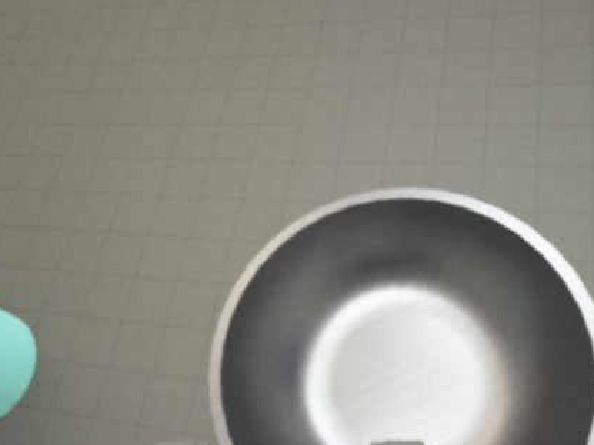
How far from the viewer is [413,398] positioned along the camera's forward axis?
7.03 inches

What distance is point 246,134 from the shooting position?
0.790 feet

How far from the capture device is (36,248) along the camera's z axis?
24.0 centimetres

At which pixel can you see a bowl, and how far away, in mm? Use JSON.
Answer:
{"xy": [410, 350], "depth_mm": 185}

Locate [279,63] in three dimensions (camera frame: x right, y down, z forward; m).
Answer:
(-0.007, -0.062, 0.253)

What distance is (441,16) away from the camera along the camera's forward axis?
0.245 m

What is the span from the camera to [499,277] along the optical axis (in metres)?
0.180

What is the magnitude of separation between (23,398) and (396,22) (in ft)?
0.624

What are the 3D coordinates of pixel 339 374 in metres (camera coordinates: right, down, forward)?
(0.012, 0.044, 0.187)

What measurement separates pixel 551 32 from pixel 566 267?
0.342 ft

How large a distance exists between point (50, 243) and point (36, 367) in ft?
0.156

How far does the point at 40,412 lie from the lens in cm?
20.8

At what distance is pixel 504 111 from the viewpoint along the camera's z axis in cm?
21.9

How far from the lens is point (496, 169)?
0.210m
